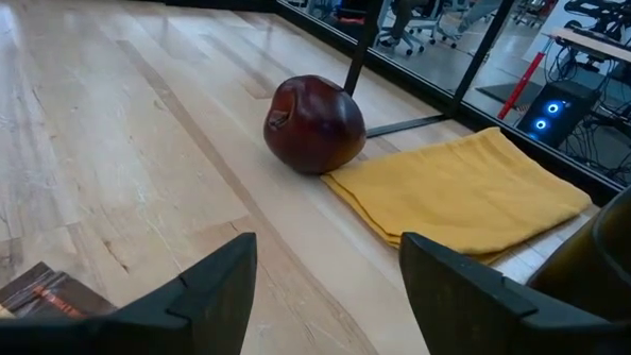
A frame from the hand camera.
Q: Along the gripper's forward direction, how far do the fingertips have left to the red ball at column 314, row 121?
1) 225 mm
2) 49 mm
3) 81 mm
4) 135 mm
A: 4
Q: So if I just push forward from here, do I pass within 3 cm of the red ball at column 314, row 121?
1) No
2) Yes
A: 2
